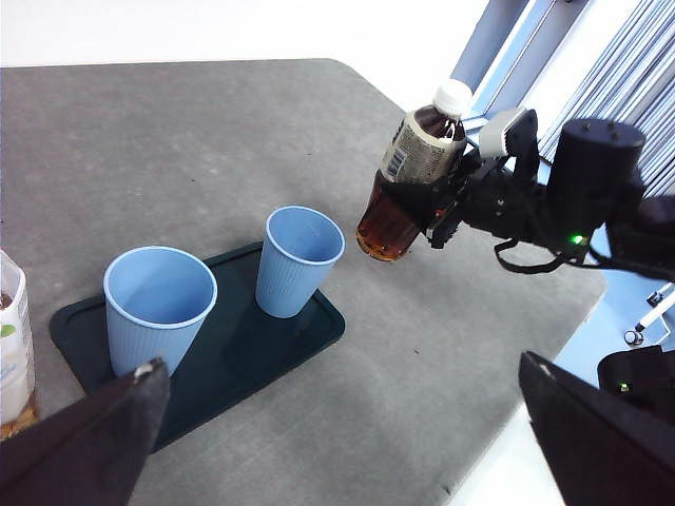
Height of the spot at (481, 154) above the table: 25.0 cm
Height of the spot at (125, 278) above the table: 9.4 cm
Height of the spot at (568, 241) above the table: 23.9 cm
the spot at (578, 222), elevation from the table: 25.8 cm
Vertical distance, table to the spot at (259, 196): 0.0 cm
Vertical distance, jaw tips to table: 32.4 cm
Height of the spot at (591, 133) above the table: 32.1 cm
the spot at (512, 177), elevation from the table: 25.1 cm
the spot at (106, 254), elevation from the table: 0.0 cm
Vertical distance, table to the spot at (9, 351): 14.4 cm
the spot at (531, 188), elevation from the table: 25.2 cm
